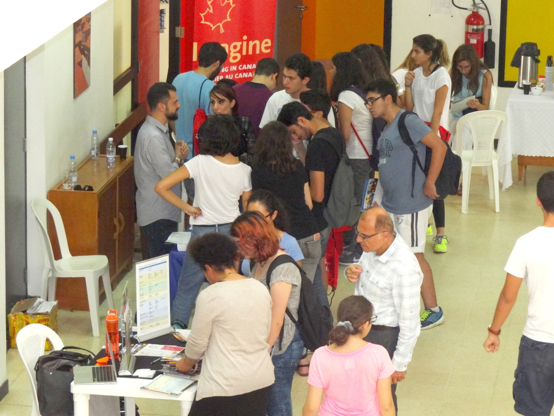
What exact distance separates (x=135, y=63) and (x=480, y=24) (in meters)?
6.70

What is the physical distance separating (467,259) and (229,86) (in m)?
3.46

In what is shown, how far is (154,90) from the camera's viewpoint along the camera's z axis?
11.4 m

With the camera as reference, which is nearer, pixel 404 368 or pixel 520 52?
pixel 404 368

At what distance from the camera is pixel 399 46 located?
924 inches

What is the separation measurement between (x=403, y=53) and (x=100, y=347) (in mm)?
13529

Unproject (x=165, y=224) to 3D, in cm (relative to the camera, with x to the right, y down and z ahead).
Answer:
(-79, 12, 1150)

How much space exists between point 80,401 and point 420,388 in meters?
3.20

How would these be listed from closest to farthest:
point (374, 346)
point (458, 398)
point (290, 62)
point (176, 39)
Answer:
point (374, 346) < point (458, 398) < point (290, 62) < point (176, 39)

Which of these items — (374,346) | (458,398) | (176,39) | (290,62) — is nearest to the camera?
(374,346)

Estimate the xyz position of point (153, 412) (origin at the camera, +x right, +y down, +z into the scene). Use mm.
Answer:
(-691, 1143, 9092)

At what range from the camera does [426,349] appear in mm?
10808

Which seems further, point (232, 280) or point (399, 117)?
point (399, 117)

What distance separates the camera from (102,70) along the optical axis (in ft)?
46.5

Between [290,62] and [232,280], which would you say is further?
[290,62]

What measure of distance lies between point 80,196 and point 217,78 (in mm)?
4670

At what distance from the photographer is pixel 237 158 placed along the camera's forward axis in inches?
391

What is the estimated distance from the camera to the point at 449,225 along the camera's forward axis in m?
16.1

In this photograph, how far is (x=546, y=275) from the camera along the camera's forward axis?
7.11m

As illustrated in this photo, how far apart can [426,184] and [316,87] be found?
1.77 m

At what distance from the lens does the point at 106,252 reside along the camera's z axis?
12163 mm

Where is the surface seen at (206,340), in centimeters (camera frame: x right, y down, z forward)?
(-28, 54, 660)

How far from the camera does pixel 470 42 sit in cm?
2242
